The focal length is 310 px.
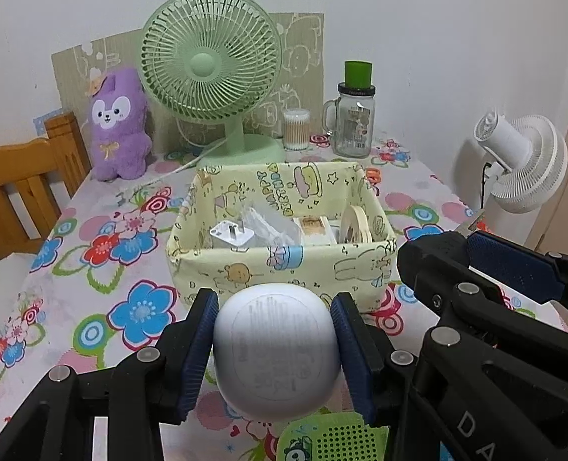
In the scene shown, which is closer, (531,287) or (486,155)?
(531,287)

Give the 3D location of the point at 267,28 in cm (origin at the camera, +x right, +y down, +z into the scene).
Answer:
(-2.0, -27.7, 35.8)

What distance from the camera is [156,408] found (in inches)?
2.43

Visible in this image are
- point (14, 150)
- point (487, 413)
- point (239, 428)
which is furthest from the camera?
point (14, 150)

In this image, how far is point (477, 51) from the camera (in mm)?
612

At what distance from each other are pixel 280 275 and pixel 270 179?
150 mm

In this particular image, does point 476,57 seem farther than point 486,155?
No

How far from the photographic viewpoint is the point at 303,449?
19.6 centimetres

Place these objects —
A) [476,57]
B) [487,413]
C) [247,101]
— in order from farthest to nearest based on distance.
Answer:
[476,57], [247,101], [487,413]

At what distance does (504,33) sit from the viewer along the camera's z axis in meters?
0.578

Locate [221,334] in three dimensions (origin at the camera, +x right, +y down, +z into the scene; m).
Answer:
(-0.021, 0.036, 0.102)

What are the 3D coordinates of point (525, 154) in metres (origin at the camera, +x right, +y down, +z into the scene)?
(0.630, -0.188, 0.601)

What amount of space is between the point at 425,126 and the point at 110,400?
861 millimetres

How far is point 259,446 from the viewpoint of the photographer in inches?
8.06

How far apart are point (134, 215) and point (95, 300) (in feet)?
0.577

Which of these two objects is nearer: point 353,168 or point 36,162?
point 353,168

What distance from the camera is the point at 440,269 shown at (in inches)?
4.26

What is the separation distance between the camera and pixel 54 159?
1.805ft

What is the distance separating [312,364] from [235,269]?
0.159 m

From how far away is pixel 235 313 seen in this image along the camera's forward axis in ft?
0.346

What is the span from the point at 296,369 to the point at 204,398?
0.192 m

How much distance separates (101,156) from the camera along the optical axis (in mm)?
516

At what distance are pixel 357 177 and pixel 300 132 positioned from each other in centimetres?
29.6
